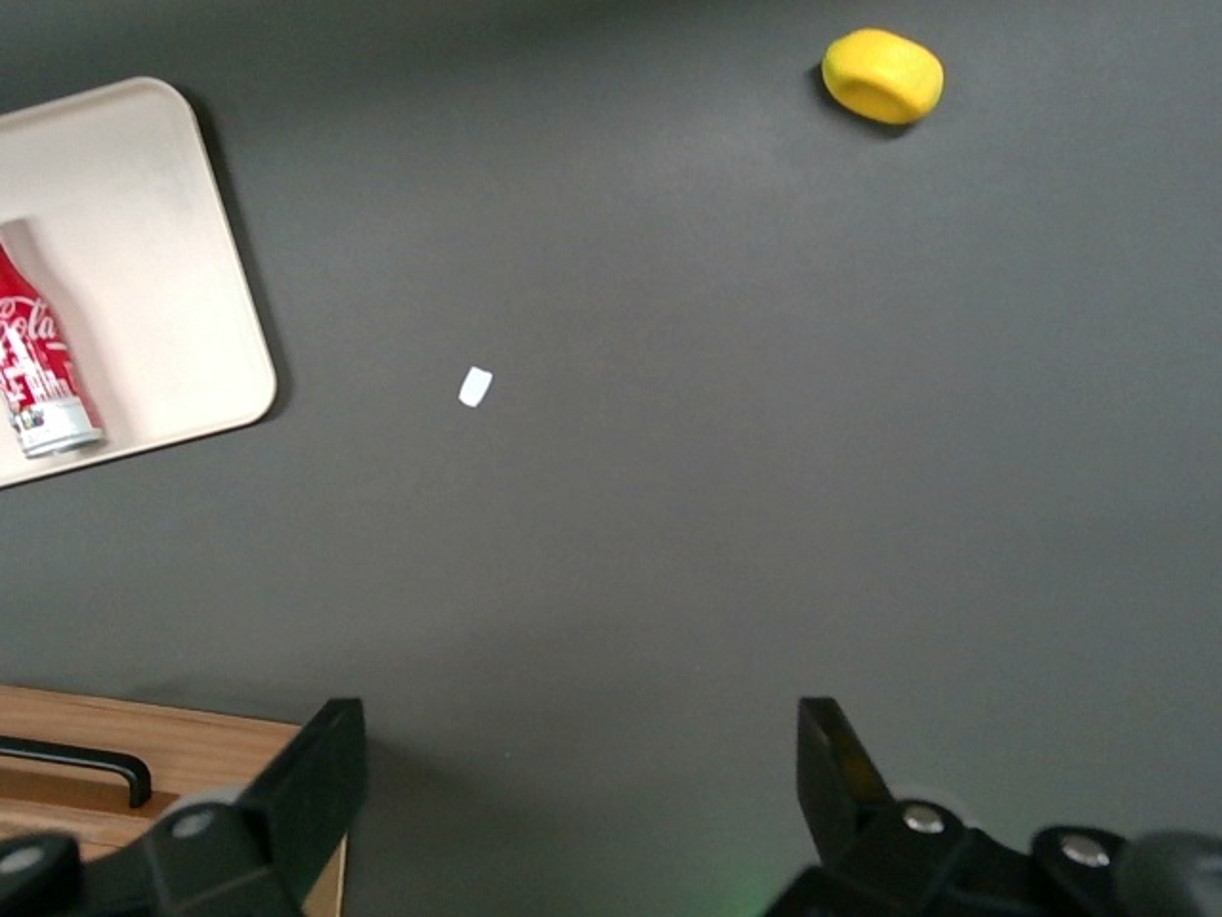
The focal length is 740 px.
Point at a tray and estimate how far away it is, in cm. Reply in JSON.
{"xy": [111, 214], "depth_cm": 56.6}
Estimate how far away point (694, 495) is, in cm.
58.5
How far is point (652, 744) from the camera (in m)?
0.612
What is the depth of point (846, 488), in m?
0.581
